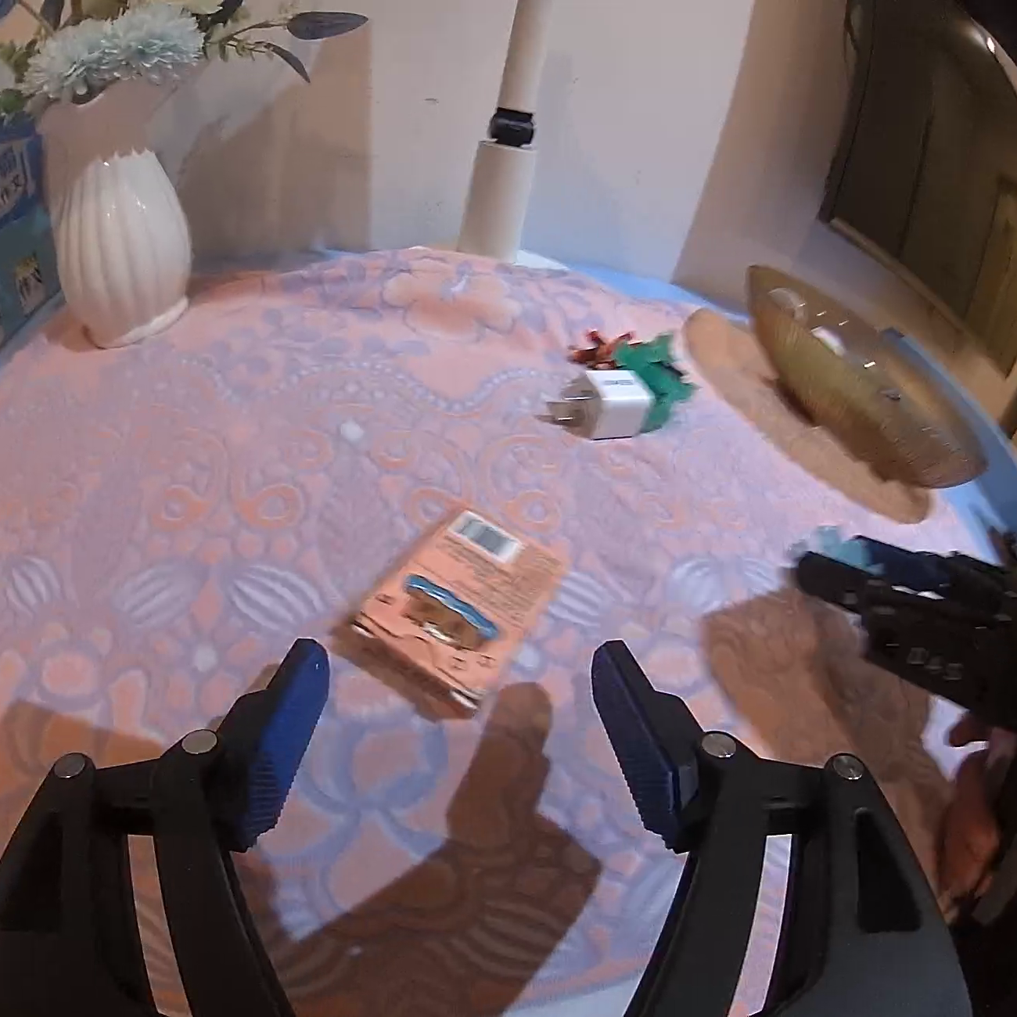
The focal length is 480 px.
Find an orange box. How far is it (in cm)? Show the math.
Location: (458, 609)
Endpoints: (408, 559), (522, 638)
Apparent size = sqrt((522 - 408)**2 + (638 - 559)**2) = 139 px
Physical size ~ 4.3 cm
Distance = focal length * physical size / apparent size = 480 * 4.3 / 139 = 14.8 cm
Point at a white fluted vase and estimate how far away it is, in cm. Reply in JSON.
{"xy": [119, 224], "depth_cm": 17.8}
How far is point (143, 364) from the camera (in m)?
0.216
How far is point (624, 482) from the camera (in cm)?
20.3
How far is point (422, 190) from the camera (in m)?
0.359
